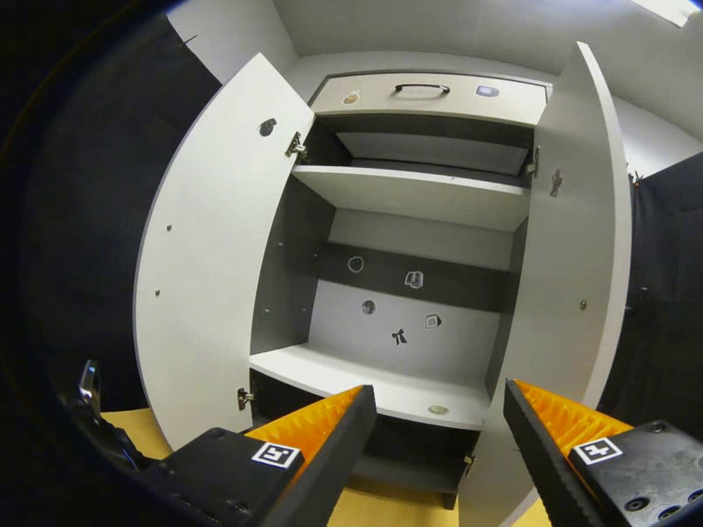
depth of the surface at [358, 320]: 744 mm
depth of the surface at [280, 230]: 590 mm
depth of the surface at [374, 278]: 743 mm
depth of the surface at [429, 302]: 688 mm
